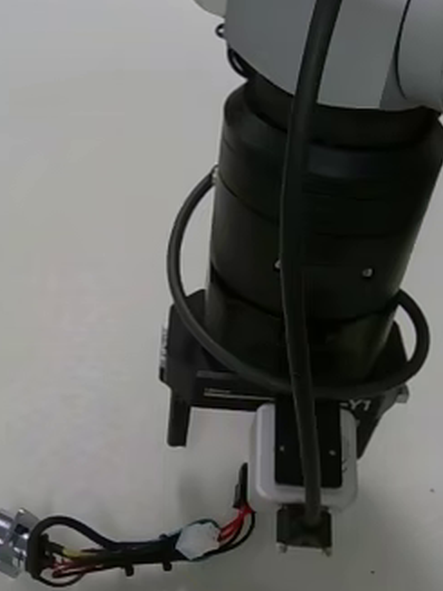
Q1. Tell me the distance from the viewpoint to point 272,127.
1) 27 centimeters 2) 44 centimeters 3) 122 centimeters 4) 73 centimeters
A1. 1) 27 centimeters

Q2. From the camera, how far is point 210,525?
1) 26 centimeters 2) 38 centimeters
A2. 2) 38 centimeters

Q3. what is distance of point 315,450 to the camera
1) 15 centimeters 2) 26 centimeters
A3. 2) 26 centimeters

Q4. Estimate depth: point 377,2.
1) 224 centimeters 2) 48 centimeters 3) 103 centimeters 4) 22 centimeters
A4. 4) 22 centimeters

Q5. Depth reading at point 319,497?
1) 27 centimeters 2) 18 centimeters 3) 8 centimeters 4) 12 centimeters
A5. 1) 27 centimeters

